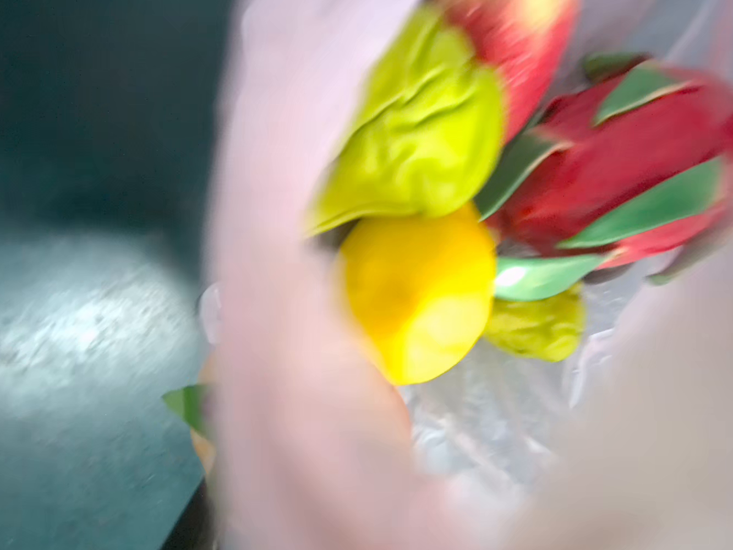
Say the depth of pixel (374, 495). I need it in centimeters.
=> 13.4
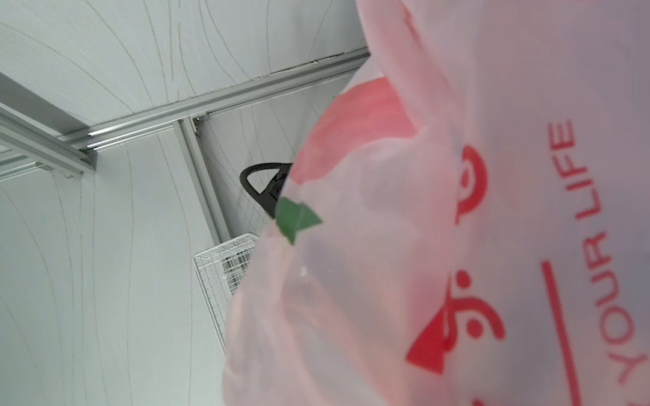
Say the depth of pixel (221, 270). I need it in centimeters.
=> 75.6
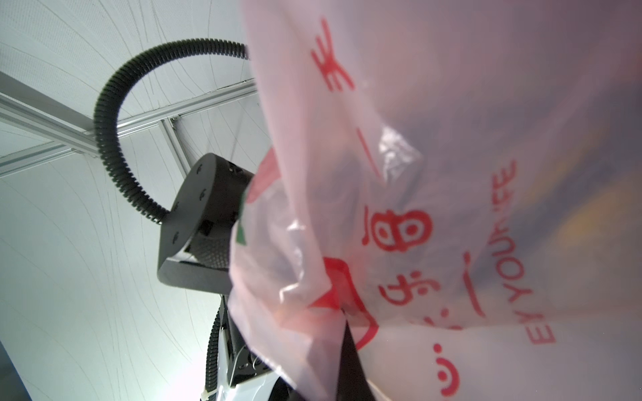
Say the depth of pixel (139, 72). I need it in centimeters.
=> 9.7
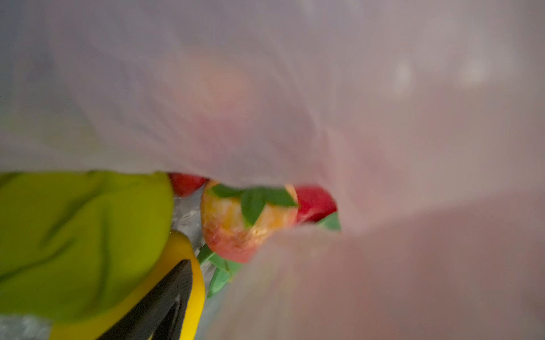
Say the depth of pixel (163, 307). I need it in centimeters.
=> 7.1
